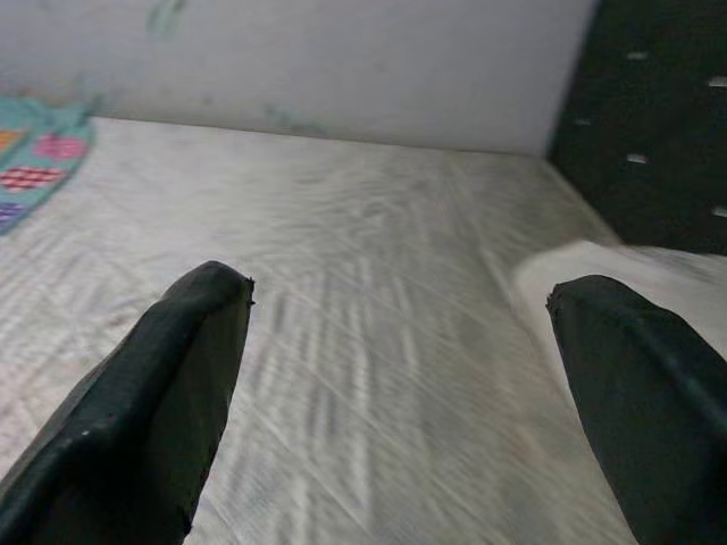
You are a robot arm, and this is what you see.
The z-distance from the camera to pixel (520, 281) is 77cm.
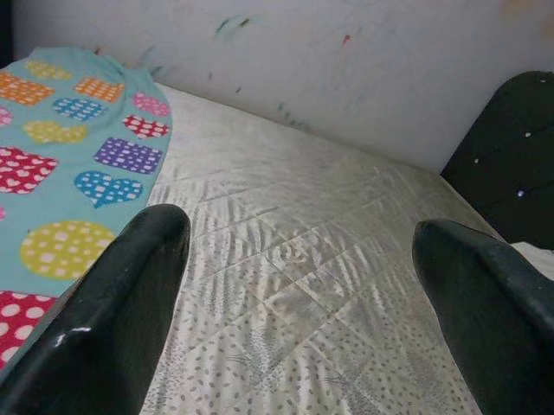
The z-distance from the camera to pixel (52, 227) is 57cm.
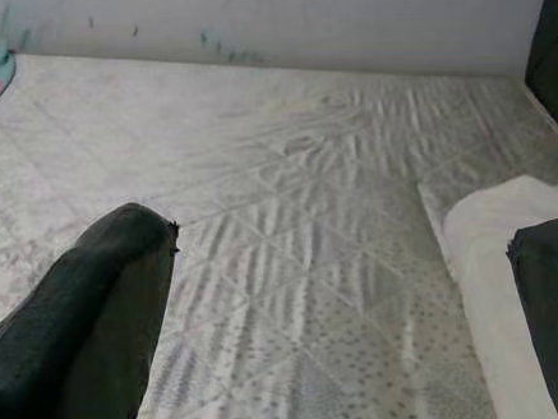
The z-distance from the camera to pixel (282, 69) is 132cm.
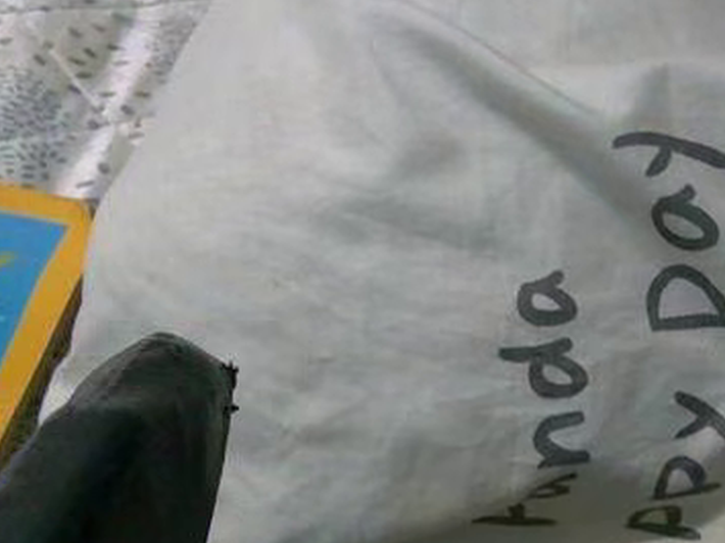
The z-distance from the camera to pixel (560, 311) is 21cm.
